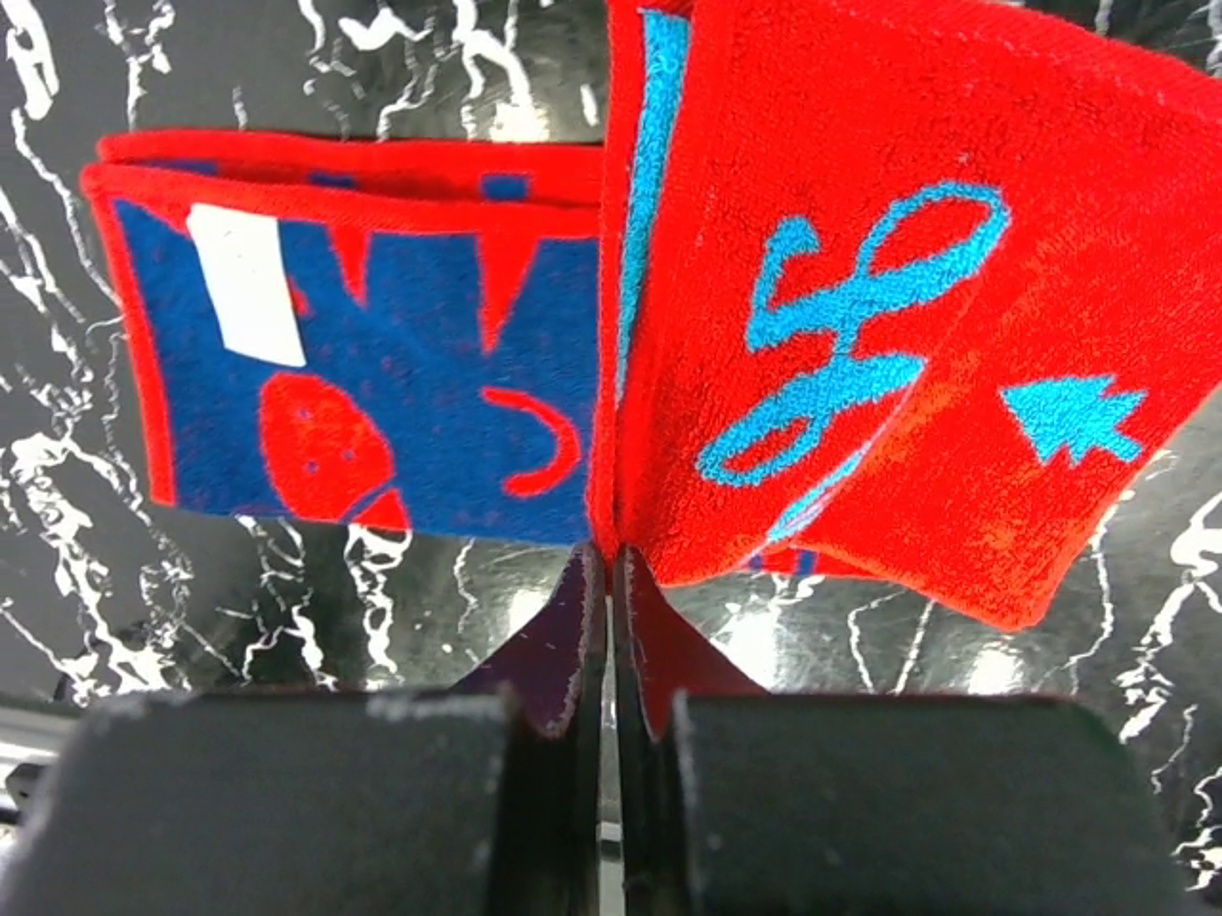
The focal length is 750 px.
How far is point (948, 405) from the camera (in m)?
0.172
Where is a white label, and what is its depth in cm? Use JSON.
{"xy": [235, 243], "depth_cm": 22.2}
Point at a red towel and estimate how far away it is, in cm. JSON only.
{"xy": [923, 333], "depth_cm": 15.0}
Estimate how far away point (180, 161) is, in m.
0.221
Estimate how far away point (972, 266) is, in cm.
14.9
